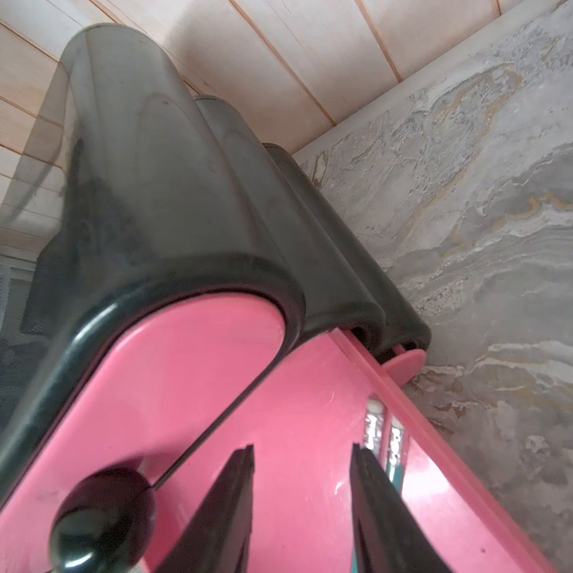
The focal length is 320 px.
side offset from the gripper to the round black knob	Left: 2.5 in
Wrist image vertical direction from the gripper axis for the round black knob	Down
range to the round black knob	4.0 in
